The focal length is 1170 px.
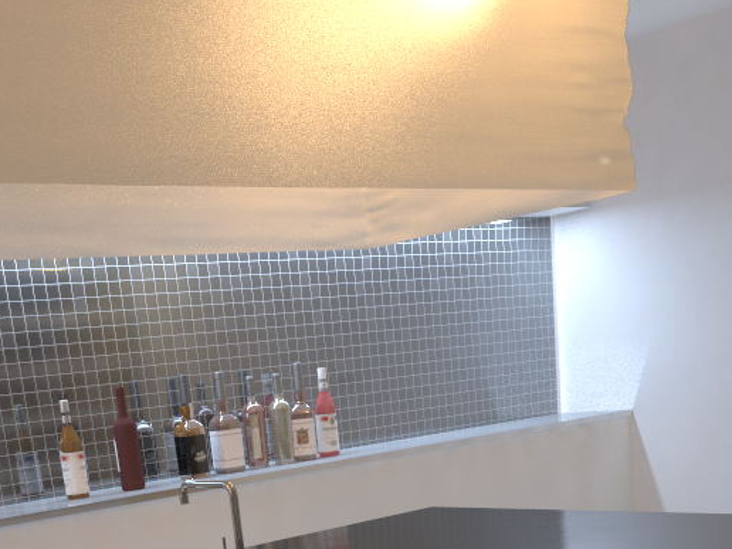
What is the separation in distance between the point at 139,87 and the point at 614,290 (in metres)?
2.18

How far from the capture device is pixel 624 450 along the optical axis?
299cm

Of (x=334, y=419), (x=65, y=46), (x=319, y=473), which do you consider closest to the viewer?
(x=65, y=46)

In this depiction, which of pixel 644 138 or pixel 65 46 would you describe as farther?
pixel 644 138

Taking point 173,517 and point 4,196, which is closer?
point 4,196

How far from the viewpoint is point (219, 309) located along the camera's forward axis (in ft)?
8.09

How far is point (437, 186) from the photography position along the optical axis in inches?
49.0

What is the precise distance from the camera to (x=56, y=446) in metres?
2.17

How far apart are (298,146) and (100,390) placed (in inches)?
48.9

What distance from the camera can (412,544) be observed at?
1.48 metres

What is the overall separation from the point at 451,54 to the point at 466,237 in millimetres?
1711

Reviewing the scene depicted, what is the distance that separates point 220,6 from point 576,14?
46 cm

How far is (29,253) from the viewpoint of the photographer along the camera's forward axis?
1.42m

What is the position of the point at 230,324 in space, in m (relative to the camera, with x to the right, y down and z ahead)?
(-0.27, 0.10, 2.48)

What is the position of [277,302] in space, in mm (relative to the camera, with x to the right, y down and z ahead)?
(-183, 59, 2569)

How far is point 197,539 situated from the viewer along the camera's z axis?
2.11m

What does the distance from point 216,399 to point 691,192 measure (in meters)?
1.23

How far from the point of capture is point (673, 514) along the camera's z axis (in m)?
1.52

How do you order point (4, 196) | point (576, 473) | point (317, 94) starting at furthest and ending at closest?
point (576, 473) → point (4, 196) → point (317, 94)

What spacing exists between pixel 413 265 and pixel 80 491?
3.46 feet

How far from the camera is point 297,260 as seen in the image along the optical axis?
2619mm

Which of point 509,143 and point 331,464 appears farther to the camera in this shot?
point 331,464

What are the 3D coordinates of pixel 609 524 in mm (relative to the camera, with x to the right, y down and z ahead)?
(310, 301, 1491)
